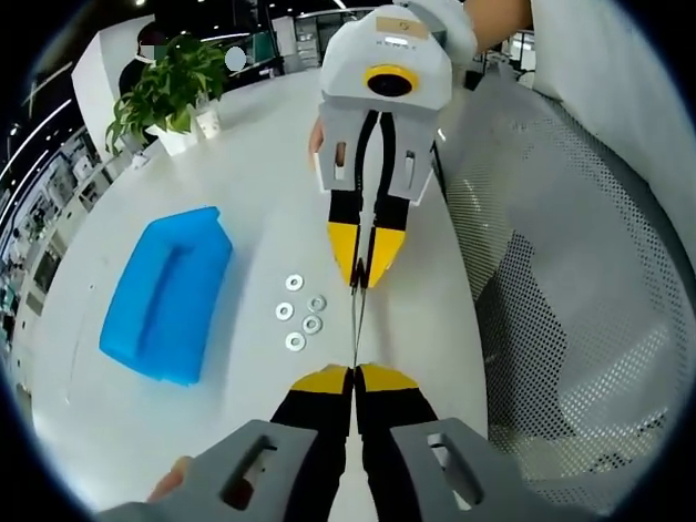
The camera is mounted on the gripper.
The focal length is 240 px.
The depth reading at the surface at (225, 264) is 22.2 centimetres.
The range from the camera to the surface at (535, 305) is 14.5 centimetres.
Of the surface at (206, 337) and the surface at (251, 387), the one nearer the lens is the surface at (251, 387).
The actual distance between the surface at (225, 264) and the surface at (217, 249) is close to 2.0 centimetres.
